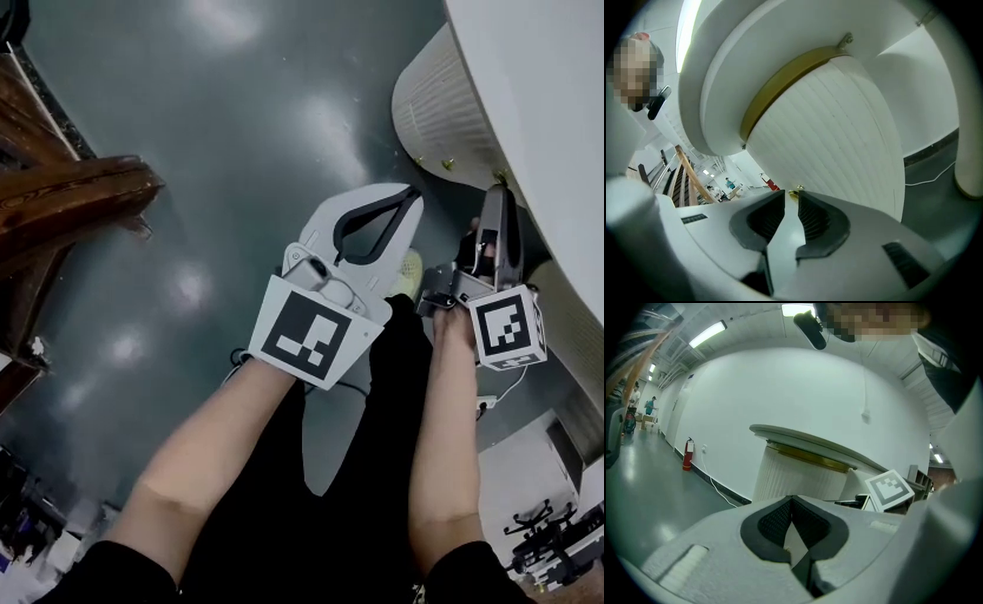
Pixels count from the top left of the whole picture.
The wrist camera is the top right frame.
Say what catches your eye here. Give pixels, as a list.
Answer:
- white column (969, 165)
- small gold knob (796, 191)

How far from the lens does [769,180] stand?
164.8 cm
